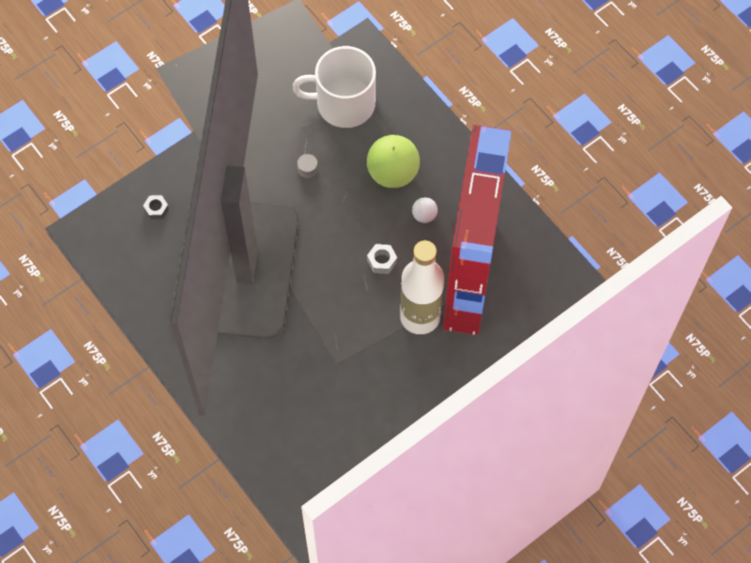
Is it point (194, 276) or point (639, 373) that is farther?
point (639, 373)

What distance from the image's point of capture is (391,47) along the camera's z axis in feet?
8.342

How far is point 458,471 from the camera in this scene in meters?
2.086

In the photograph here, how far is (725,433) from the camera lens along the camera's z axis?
3.111m

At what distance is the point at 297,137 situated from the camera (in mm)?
2476

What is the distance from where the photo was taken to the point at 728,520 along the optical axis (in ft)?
9.979

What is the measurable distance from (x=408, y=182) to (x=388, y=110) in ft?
0.487

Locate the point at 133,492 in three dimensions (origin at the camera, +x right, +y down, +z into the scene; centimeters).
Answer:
(-46.8, 40.8, 306.1)

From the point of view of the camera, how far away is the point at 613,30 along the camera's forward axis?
348.4 cm

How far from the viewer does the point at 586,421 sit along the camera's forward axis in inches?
95.00

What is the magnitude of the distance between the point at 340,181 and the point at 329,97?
13.2 cm

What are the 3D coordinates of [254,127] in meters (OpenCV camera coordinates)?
(-0.190, -0.243, 2.483)

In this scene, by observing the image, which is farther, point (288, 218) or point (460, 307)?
point (288, 218)

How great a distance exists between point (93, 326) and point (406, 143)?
105.9cm

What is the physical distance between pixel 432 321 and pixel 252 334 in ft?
0.871

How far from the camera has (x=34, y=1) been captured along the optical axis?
351.1 cm

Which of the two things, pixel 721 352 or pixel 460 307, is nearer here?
pixel 460 307
